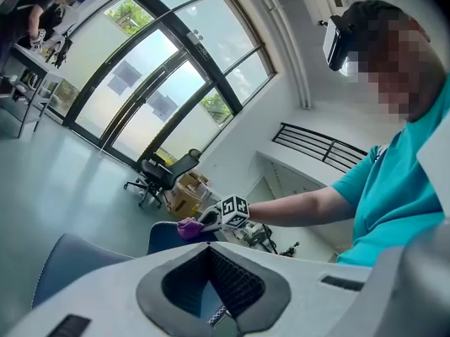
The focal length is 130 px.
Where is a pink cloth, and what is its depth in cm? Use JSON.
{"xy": [190, 227], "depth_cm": 45.1}
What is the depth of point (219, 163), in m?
3.176
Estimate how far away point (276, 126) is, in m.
3.524
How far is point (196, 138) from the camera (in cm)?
288.9
